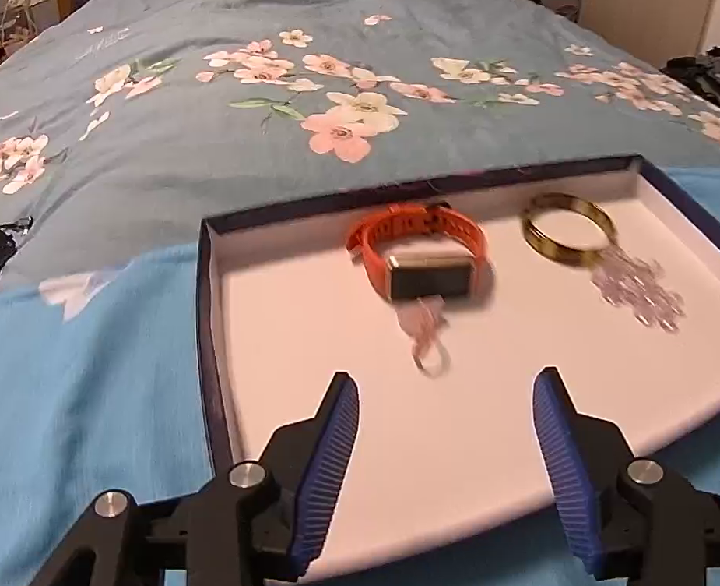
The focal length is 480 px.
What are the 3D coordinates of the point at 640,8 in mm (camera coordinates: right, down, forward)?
(1275, -1348, 1677)

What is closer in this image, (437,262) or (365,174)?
(437,262)

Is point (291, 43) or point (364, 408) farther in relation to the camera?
point (291, 43)

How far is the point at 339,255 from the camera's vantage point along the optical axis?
267 millimetres

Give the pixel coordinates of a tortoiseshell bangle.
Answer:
(554, 254)

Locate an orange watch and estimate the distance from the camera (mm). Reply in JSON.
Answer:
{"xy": [419, 257], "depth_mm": 229}

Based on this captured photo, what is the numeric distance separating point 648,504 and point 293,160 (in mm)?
429

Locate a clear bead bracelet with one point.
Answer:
(639,288)

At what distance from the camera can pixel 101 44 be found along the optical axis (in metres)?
0.832

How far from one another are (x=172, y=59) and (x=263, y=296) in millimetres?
590

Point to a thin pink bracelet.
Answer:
[426,330]

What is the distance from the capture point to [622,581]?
0.136 metres

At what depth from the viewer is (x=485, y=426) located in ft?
0.627

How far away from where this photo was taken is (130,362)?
215mm

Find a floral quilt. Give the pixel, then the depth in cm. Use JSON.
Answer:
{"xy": [282, 69], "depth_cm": 59.4}

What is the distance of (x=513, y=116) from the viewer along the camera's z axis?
562 millimetres

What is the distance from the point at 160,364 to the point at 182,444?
46mm

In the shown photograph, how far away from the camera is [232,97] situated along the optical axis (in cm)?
50.9

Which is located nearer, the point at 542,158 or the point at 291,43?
the point at 542,158

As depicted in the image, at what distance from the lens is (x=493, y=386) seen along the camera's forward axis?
0.204 m

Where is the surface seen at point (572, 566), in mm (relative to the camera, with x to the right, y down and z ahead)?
(73, 104, 145)

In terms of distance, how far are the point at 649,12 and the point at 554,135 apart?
6.199ft
